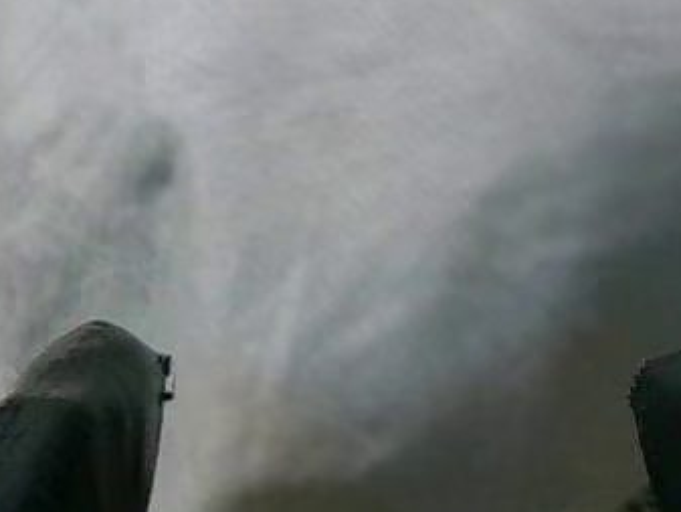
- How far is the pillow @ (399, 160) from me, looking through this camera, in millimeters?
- 133 mm.
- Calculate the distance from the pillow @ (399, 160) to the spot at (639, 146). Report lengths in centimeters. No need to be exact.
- 4 cm.
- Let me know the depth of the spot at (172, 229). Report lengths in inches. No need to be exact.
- 6 in.
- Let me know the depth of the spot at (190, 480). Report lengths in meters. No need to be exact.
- 0.12 m.
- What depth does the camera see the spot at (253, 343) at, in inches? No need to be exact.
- 5 in.
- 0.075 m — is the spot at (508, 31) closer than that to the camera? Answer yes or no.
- No.
